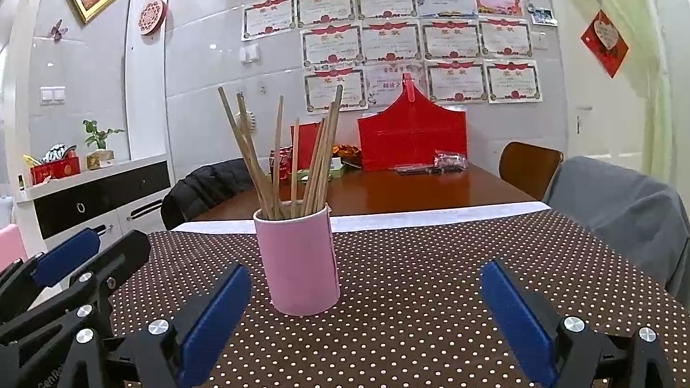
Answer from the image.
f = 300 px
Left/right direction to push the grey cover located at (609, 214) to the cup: left.
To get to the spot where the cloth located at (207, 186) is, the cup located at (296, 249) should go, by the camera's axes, 0.458 m left, 0.045 m up and 0.613 m forward.
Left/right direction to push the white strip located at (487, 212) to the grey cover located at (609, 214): right.
